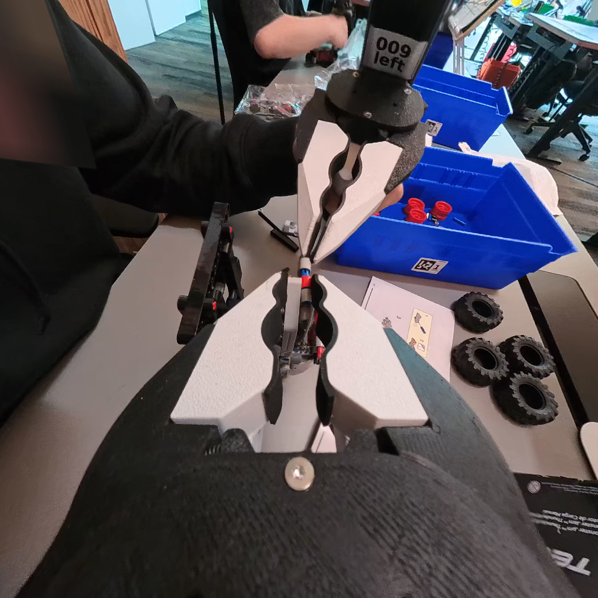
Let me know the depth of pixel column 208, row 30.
I'd estimate 137.4 inches.
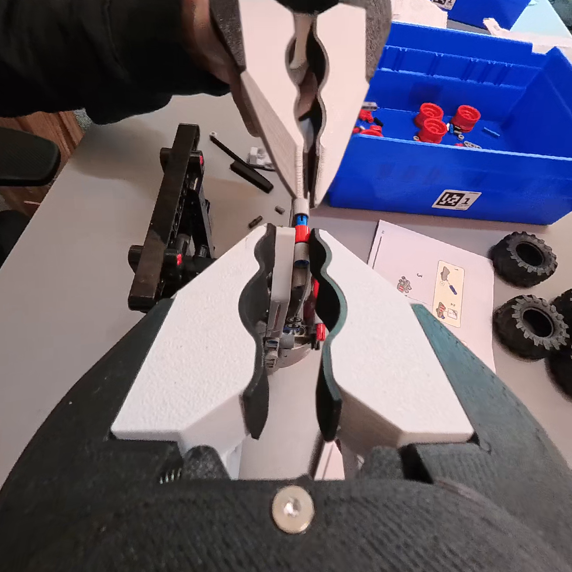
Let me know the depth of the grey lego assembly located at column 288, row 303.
I'd estimate 5.6 inches.
